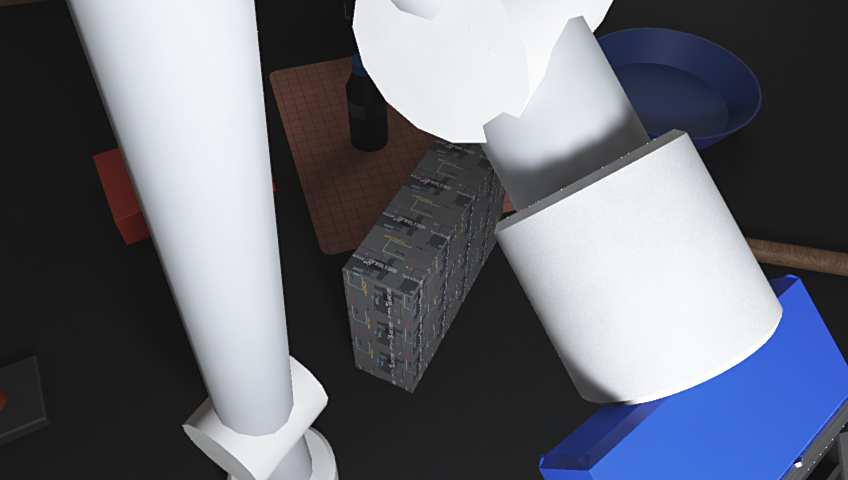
(1) What's the range from the camera to the bottle @ (365, 109), in cm? No need to be exact.
Solution: 80cm.
(2) What's the camera depth reading for point (64, 234), in cm? No need to be exact.
Solution: 76cm.
(3) Estimate how far from the lens the pan @ (682, 83) is. Measure in cm. No need to be exact.
Solution: 95cm.
(4) Is it the case that point (633, 179) is closer to the camera than point (17, 473)? Return a boolean.
Solution: True
(5) Checking: how far is point (717, 453) from my camera right now, in cm? No need to be exact.
Solution: 22cm.
(6) What's the 3D distance the pan @ (682, 83) to the box @ (422, 261), in cm? No need to be exact.
Solution: 60cm.
